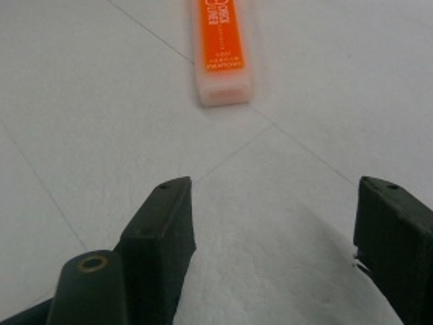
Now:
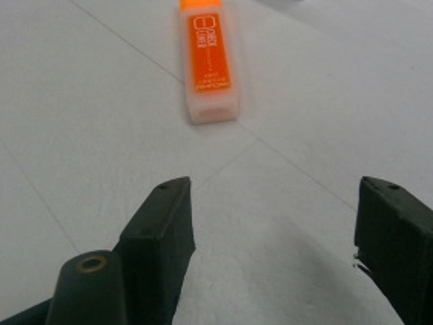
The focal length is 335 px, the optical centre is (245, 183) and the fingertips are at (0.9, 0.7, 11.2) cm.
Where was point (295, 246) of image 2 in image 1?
[312, 239]
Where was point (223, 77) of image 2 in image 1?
[236, 56]
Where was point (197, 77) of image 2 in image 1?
[208, 56]
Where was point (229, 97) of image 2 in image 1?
[242, 78]
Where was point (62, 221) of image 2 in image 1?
[63, 208]
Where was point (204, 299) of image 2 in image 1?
[213, 295]
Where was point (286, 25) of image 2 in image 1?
[303, 3]
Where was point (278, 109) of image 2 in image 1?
[294, 92]
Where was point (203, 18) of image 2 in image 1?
out of view
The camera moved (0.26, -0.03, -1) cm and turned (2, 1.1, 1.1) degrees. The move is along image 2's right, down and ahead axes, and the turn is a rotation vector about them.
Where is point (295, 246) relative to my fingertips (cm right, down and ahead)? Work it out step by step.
Match in image 1: (312, 239)
Lens distortion: small
Without the rotation = (312, 239) rotated by (-2, -1.1, -1.1) degrees = (307, 250)
Shift in x = 307 - 295 = 12 px
Pixels from centre = 307 - 245 = 62 px
Depth = (focal length * move right - pixels from centre * move ahead) / shift = (335 * 0.26 - 62 * (-1)) / 12 = (87.1 - (-62)) / 12 = 149.1 / 12 = 12.4 cm
Right of the camera = (x - centre x) * depth / focal length = (295 - 245) * 12.4 / 335 = 1.9 cm
Down from the camera = (y - centre y) * depth / focal length = (246 - 183) * 12.4 / 335 = 2.3 cm
From the fingertips = (right, down, depth) - fingertips = (1.9, 2.3, 12.4) - (0.9, 0.7, 11.2) = (1.0, 1.6, 1.2) cm
Between the fingers? no
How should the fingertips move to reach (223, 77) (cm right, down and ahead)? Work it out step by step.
Match in image 1: (236, 56)
Lens distortion: small
Without the rotation = (236, 56) rotated by (-2, -1.1, -1.1) degrees = (227, 69)
Shift in y = 69 - 77 = -8 px, too small to triangulate
Estimated depth: about 16.5 cm
Right of the camera = (x - centre x) * depth / focal length = (223 - 245) * 16.5 / 335 = -1.1 cm
Down from the camera = (y - centre y) * depth / focal length = (77 - 183) * 16.5 / 335 = -5.2 cm
From the fingertips = (right, down, depth) - fingertips = (-1.1, -5.2, 16.5) - (0.9, 0.7, 11.2) = (-2.0, -5.9, 5.3) cm
Between the fingers? no
